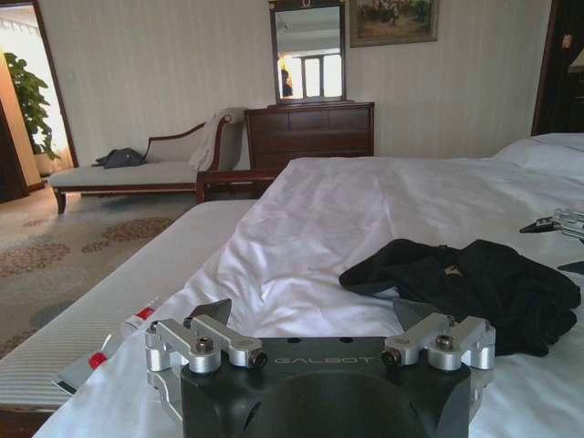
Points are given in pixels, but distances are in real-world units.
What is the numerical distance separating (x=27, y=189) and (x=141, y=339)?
189.86 inches

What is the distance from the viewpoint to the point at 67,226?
3.05 m

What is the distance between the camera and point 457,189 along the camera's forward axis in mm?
1143

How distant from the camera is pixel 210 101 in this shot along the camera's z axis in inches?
144.45

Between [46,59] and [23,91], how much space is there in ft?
3.90

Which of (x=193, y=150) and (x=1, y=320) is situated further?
(x=193, y=150)

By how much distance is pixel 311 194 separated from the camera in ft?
3.93

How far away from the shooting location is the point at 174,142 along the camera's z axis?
3.72 m

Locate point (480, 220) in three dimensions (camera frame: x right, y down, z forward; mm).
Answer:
(456, -8, 874)

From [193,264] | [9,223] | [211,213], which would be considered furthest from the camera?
[9,223]

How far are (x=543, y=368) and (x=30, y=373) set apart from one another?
0.86 m

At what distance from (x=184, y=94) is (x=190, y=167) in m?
0.88

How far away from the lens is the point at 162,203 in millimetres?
3592

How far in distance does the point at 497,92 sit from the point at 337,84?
1508mm

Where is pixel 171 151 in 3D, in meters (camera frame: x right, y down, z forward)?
(-1.277, -0.747, 3.749)

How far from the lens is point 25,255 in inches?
98.41

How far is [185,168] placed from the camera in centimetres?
332.7

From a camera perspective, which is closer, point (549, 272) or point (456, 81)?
point (549, 272)

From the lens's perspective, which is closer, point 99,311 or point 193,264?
point 99,311

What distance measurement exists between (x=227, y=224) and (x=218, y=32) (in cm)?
273.0

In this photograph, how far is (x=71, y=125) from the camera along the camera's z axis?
12.812ft

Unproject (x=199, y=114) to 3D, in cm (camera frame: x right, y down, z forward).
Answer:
(-97.5, -113.0, 372.1)

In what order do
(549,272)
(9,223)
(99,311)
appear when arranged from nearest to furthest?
(549,272)
(99,311)
(9,223)
